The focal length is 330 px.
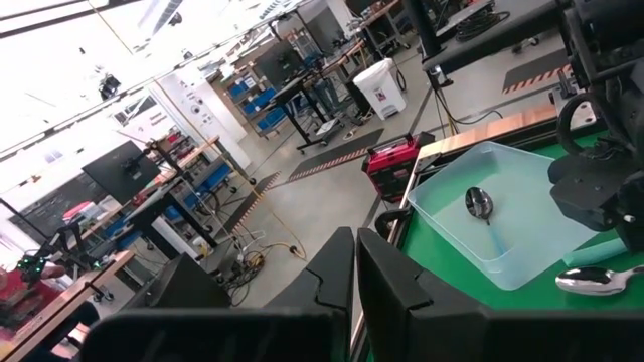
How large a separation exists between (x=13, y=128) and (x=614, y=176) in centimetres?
571.7

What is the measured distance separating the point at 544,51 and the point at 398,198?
2.223m

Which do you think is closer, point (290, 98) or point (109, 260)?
point (109, 260)

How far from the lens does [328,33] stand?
5.440m

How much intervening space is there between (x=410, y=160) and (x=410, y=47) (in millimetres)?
4486

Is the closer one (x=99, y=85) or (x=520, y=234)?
(x=520, y=234)

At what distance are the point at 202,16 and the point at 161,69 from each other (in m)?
1.082

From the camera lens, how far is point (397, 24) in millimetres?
5746

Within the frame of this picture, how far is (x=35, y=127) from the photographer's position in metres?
4.331

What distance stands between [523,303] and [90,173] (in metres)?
3.074

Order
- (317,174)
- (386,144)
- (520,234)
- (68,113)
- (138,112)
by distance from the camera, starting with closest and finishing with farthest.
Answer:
(520,234)
(386,144)
(317,174)
(68,113)
(138,112)

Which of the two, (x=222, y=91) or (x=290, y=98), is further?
(x=222, y=91)

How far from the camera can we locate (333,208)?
306.2cm

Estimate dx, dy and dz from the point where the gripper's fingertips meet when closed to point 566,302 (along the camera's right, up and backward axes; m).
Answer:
(0.263, -0.115, -0.256)

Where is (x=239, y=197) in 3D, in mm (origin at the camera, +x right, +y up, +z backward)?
(-1314, -209, -5051)

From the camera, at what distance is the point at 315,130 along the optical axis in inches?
206.58

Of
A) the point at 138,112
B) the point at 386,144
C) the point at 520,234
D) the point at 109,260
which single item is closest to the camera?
the point at 520,234

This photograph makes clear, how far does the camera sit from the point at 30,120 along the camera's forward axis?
426.2 cm

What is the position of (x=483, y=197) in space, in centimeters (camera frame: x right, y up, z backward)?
(26.7, -2.3, -54.7)

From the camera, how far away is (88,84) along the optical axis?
15.551 feet

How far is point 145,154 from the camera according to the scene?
322.1 cm

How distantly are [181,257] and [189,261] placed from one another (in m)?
0.082

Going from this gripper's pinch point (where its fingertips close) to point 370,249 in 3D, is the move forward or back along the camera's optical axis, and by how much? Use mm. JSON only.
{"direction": "back", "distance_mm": 23}

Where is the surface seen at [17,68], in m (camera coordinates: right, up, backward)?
(-3.650, 1.369, -3.838)

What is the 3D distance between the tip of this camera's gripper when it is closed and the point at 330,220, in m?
2.810

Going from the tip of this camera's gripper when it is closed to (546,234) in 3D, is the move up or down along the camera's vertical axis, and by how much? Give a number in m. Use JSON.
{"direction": "down", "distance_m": 0.043}

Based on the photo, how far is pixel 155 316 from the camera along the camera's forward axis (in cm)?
3.5
